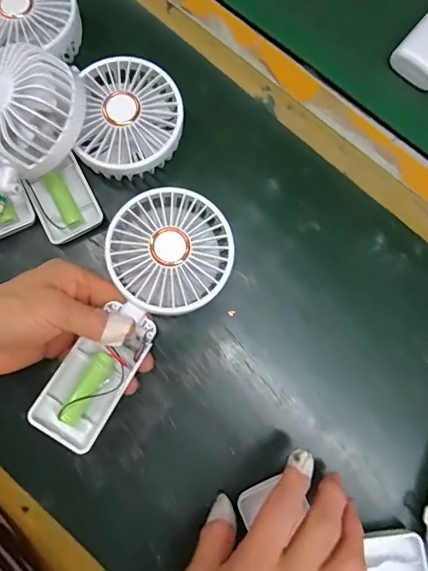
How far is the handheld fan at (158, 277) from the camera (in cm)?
29.8
